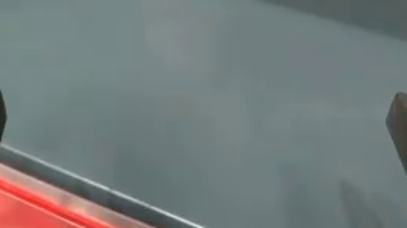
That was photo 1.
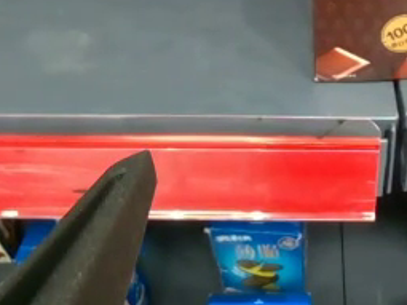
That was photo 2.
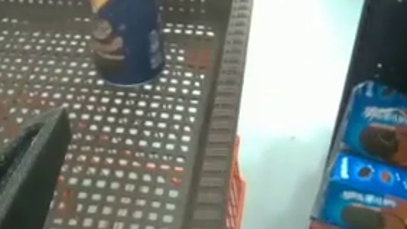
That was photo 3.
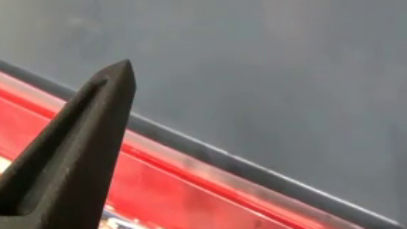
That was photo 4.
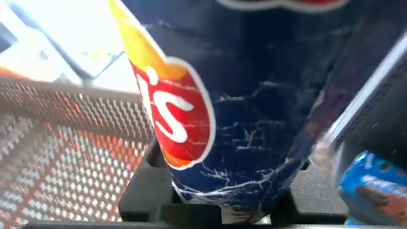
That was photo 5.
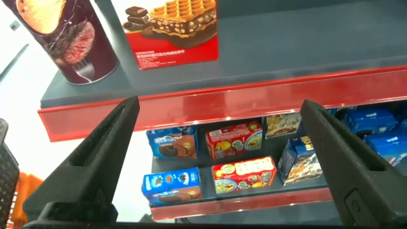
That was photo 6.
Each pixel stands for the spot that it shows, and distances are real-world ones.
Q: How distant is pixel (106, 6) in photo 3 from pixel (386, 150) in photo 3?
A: 16.7 inches
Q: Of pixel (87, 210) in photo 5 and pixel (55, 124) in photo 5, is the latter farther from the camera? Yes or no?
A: Yes
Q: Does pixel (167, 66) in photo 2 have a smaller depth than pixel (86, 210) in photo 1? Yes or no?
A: No
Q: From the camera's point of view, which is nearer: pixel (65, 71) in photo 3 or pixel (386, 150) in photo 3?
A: Pixel (65, 71) in photo 3
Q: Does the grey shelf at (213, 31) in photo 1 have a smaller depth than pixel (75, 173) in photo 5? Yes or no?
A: Yes
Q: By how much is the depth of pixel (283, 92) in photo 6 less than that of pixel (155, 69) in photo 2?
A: 2.1 inches
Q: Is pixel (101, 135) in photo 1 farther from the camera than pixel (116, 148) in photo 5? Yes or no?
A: No
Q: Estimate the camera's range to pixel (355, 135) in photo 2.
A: 8.6 inches
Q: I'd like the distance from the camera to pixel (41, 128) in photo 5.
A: 14.2 inches
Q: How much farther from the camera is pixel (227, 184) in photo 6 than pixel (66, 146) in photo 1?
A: 11.0 inches
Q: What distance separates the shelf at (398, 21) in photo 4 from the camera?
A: 8.0 inches
